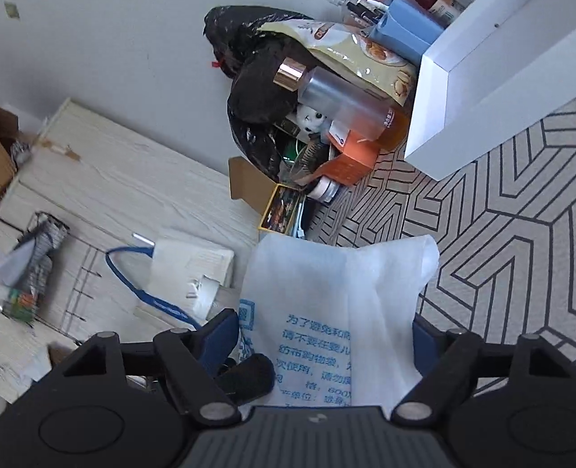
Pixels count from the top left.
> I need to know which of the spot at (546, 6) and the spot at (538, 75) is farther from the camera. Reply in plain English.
The spot at (546, 6) lies farther out.
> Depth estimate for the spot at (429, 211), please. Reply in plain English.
About 28.6 cm.
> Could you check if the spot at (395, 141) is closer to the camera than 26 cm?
no
